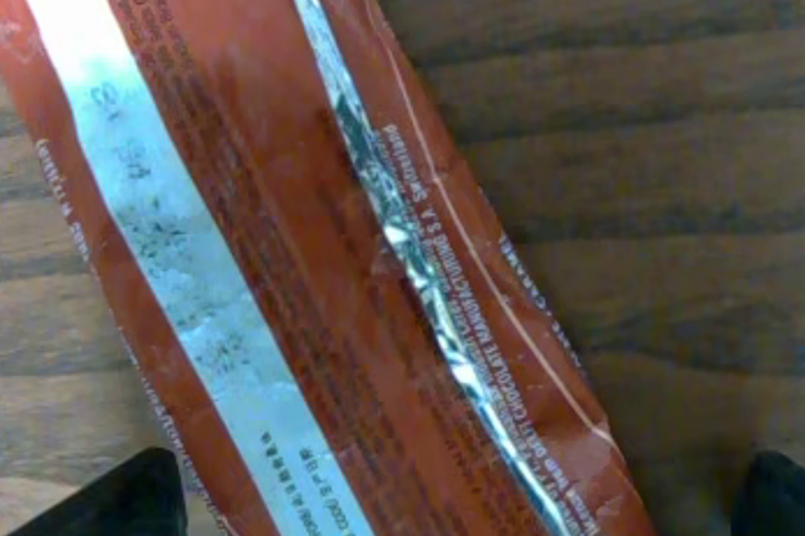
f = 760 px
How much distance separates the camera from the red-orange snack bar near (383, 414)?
From where the picture was taken, the red-orange snack bar is about 8.3 cm away.
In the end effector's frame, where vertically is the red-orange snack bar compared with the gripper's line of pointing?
Measured in the wrist cam image, the red-orange snack bar's vertical distance from the end effector's aim line is 1.7 cm up.
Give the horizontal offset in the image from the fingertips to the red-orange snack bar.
For the fingers to line up with the red-orange snack bar, the hand should shift 0.7 cm to the left.
